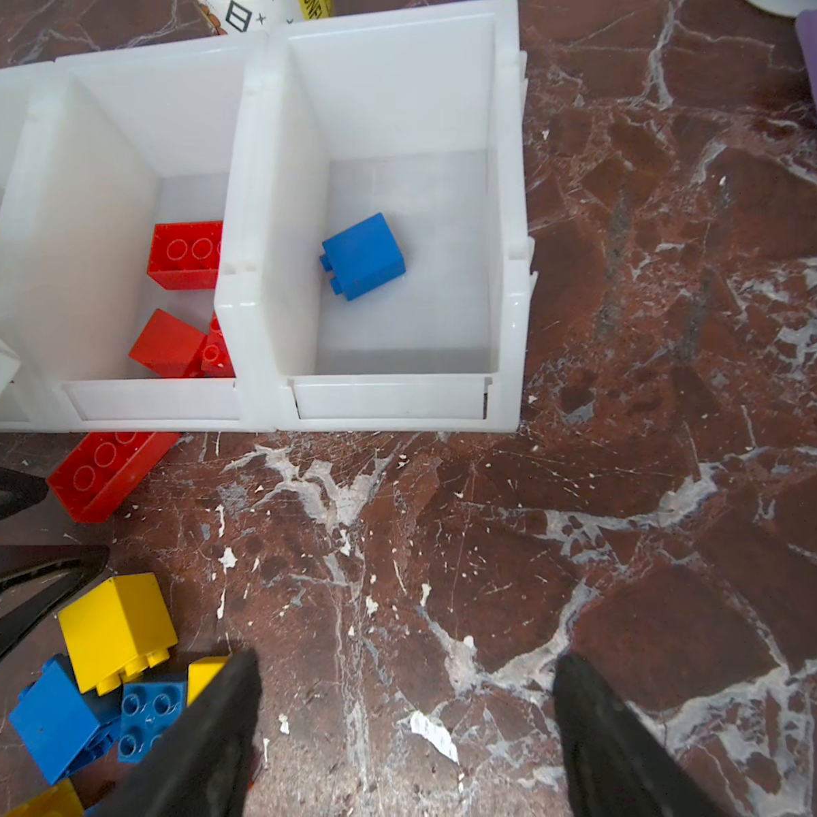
If this picture were rotated 180 degrees, would the studs-up dark blue brick at (152, 702) end up to the left or right of the blue lego at (365, 259)? right
If the blue lego at (365, 259) got shoved away from the red lego at (106, 466), would it move to the right from the camera's view? yes
Would cropping away the right half of the photo leave the studs-up dark blue brick at (152, 702) in it? yes
If a loop walks image rows from top to bottom, which of the blue lego at (365, 259) or the red lego at (106, 466) does it hit last? the red lego
